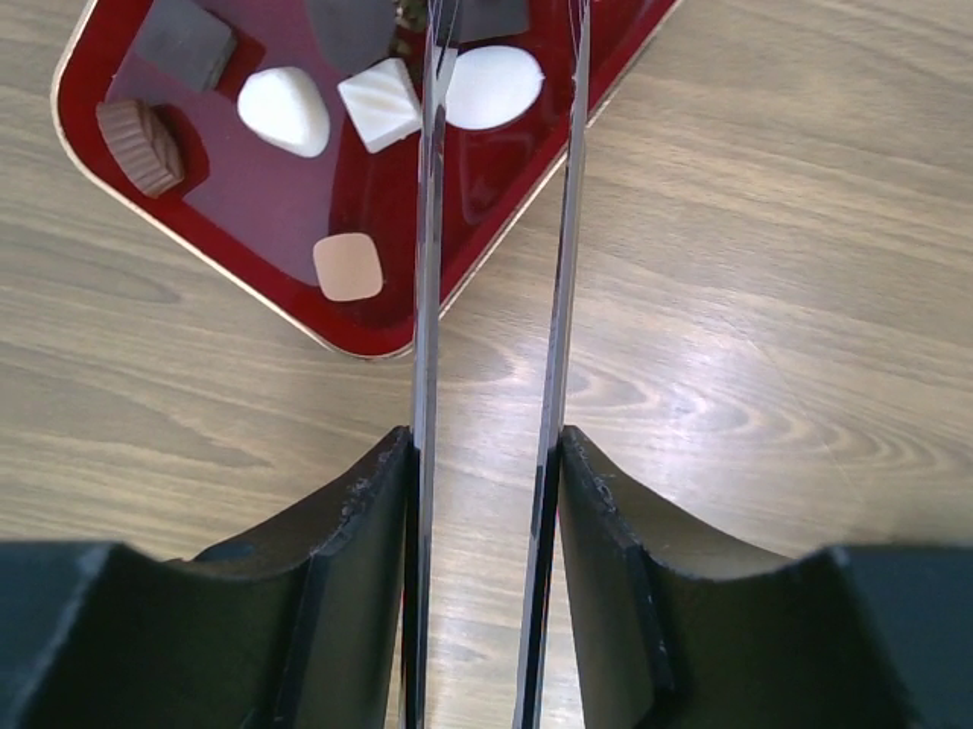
Measured horizontally, which side edge of the photo is a shorter distance from the red tray located at (251, 208): right or left?

left

If this photo were cut into a left photo and a right photo, which one, right or left, would the red tray located at (251, 208) mostly fit into?

left

